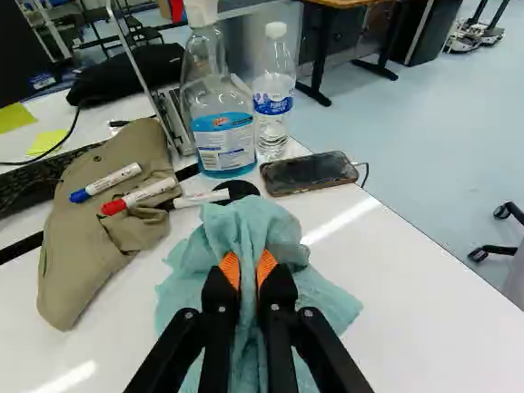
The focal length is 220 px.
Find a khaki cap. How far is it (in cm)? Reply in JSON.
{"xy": [84, 259], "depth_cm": 29.2}
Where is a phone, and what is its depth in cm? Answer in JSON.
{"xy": [309, 173], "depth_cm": 37.9}
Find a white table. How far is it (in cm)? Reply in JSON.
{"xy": [420, 358], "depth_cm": 22.2}
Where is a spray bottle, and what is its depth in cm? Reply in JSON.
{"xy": [222, 132], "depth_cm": 32.5}
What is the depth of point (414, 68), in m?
2.402
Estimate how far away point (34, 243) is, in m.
0.347
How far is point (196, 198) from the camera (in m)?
0.353
